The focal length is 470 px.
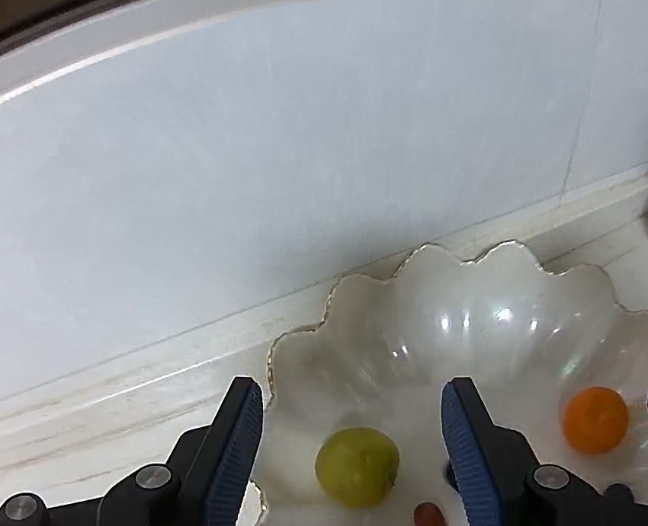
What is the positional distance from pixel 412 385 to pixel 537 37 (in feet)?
0.807

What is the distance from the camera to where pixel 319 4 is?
0.194 m

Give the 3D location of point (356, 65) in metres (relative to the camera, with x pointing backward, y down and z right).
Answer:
(-0.222, -0.100, 0.015)

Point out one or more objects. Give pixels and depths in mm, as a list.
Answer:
- wall tiles (280,148): 239 mm

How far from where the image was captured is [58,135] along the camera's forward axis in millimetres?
186

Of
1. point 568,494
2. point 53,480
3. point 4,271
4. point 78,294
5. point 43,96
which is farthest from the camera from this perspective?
point 53,480

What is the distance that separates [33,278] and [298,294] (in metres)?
0.172

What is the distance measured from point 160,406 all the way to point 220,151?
0.629 ft

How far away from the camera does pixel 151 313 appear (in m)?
0.277

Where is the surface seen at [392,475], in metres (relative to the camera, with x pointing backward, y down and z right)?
(-0.243, 0.120, 0.038)

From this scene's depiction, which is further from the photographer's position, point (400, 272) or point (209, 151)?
point (400, 272)

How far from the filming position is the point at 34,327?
0.246 meters

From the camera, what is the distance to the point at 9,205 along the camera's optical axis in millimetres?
195

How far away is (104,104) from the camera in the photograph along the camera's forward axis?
0.187 meters

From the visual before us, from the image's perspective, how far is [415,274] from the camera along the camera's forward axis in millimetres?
315

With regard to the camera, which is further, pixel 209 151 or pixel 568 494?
pixel 209 151

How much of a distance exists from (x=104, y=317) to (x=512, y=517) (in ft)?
0.852

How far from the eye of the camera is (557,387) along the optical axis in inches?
11.45
